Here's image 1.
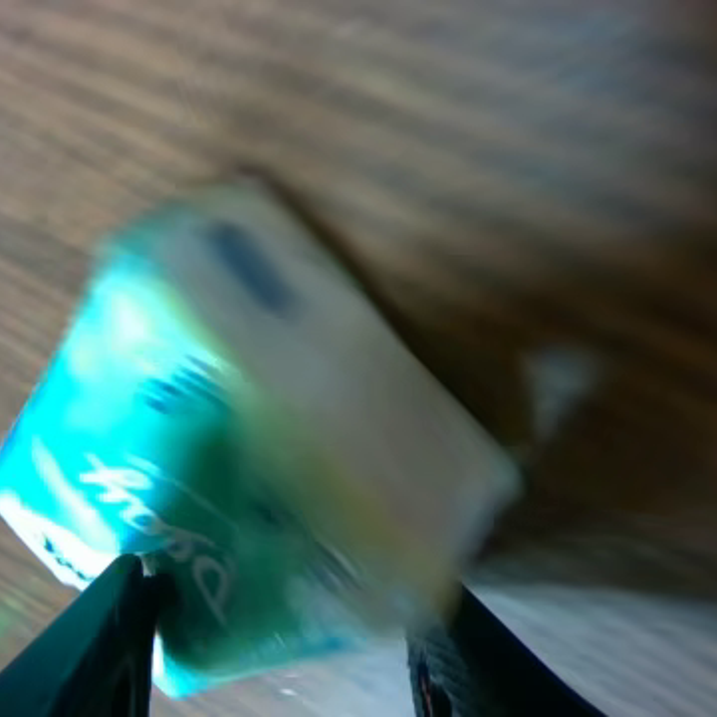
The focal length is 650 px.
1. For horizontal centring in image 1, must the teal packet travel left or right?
Right
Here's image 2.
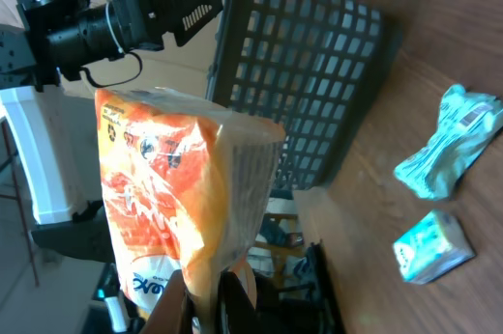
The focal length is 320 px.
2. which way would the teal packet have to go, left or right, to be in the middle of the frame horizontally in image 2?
Left
